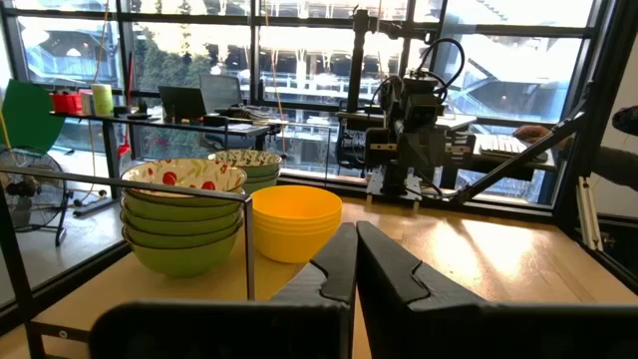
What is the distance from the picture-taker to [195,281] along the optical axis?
353 mm

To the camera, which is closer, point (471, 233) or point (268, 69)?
point (471, 233)

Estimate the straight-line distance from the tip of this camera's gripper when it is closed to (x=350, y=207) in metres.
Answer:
0.603

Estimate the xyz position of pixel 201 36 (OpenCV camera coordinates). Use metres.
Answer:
(-1.208, -1.469, 3.220)

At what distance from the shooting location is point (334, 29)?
2.951 metres

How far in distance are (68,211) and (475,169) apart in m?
2.817

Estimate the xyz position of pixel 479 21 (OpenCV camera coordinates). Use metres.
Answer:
(1.274, -1.298, 2.576)

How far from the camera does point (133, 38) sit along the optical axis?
11.137ft

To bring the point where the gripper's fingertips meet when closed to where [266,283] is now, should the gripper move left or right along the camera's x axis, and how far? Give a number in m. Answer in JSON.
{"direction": "left", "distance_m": 0.071}

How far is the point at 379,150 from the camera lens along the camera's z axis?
591mm

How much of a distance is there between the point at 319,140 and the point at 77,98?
1.947 metres

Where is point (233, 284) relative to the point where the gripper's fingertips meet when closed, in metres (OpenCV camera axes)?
(-0.107, 0.093, 0.244)

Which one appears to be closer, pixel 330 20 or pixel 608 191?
pixel 608 191

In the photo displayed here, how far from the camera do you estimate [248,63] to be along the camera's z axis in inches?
125.52

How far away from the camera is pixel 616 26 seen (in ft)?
1.865

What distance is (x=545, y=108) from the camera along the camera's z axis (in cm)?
270.1

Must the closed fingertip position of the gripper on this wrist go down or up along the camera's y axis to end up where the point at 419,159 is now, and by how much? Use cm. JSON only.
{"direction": "up", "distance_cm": 5.9}

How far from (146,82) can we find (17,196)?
1910 millimetres

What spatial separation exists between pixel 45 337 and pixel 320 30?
3120mm

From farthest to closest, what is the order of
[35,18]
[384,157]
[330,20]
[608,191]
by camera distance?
[35,18], [330,20], [608,191], [384,157]

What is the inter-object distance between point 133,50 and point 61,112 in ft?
5.191

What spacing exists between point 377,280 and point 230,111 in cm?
241.2

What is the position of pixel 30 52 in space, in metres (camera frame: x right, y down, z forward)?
(-3.197, -1.426, 3.502)

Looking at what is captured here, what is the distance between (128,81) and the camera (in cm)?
343.9

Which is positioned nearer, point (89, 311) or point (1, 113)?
point (89, 311)

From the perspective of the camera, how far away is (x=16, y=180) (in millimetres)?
2004

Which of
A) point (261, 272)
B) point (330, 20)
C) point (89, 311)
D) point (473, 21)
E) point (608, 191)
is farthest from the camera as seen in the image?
point (330, 20)
